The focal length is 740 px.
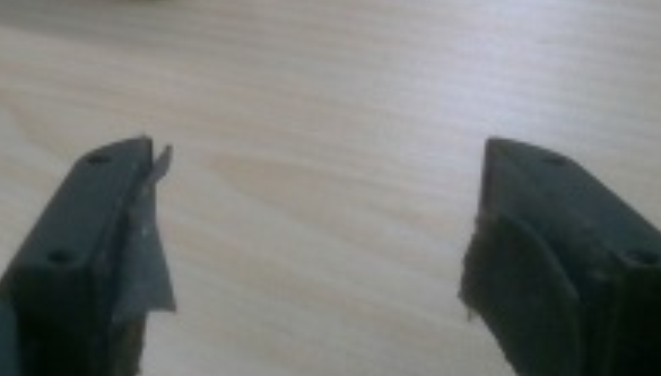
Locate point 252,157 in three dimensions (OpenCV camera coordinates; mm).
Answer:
(-22, -8, 201)

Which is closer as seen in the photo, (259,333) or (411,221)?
(259,333)

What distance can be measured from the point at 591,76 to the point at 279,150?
0.098 meters

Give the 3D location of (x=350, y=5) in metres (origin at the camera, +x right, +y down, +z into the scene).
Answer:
(0.007, -0.066, 0.262)

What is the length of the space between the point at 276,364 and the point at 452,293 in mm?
42

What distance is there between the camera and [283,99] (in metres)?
0.221

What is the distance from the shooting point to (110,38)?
0.816 feet

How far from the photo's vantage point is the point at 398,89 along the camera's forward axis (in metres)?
0.224

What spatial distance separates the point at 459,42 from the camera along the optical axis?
24.3 centimetres

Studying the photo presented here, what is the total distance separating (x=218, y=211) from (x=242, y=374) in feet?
0.158

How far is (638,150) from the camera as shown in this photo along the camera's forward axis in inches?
7.95

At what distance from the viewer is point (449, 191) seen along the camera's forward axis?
19.1cm

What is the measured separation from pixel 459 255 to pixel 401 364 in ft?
0.107

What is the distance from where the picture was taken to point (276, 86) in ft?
0.743

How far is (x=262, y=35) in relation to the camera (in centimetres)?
24.8

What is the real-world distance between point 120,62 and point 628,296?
0.200 metres

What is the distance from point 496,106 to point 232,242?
0.291ft

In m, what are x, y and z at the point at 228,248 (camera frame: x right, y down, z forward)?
(-0.025, 0.015, 0.177)

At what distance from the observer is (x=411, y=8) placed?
0.260 m
